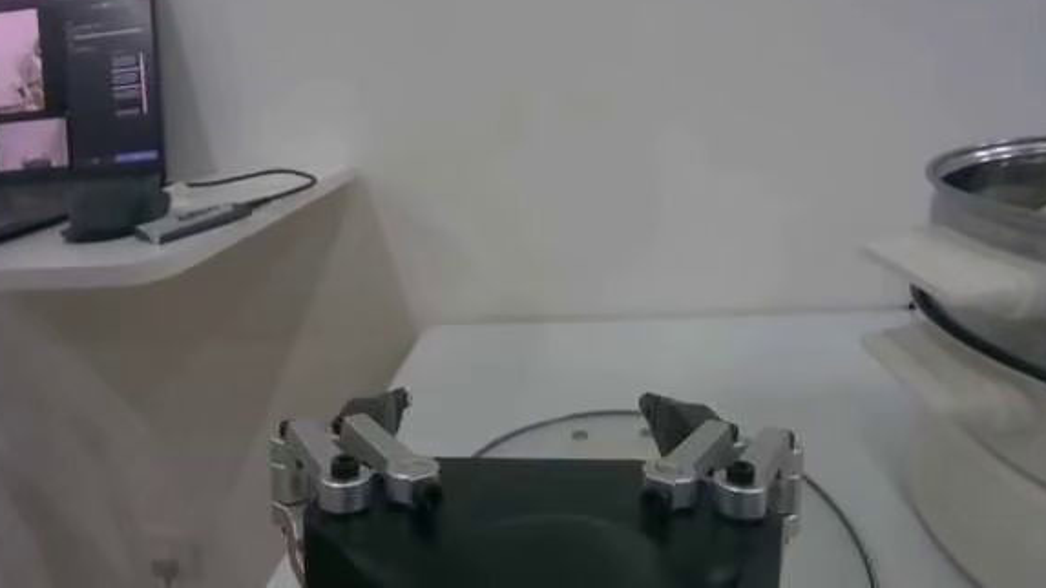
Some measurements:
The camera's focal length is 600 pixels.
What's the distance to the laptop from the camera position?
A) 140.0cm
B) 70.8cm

B)

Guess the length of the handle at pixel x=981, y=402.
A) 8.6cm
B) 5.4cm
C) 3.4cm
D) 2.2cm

A)

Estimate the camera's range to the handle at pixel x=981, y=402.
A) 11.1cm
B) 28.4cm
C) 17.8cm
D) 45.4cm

B)

